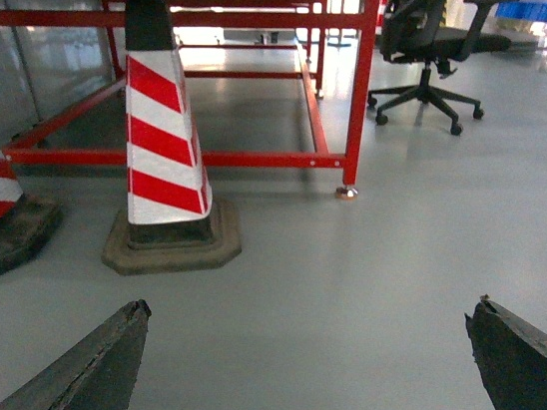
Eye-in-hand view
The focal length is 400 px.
The distance from the camera to the point at column 100, row 261 is 106.5 cm.
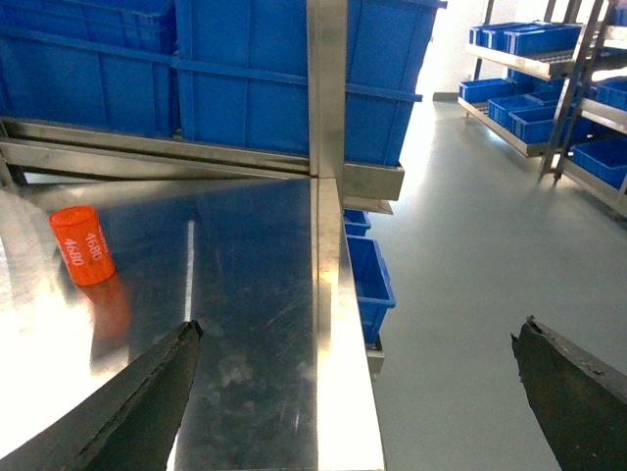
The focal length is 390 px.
The distance from the camera to the point at column 209, row 392 is 33.8 cm.
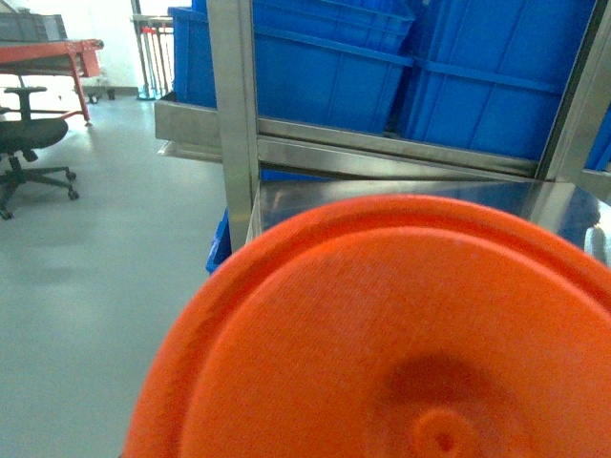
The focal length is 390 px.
The distance from the camera to the point at column 255, row 145 is 69.5 cm.
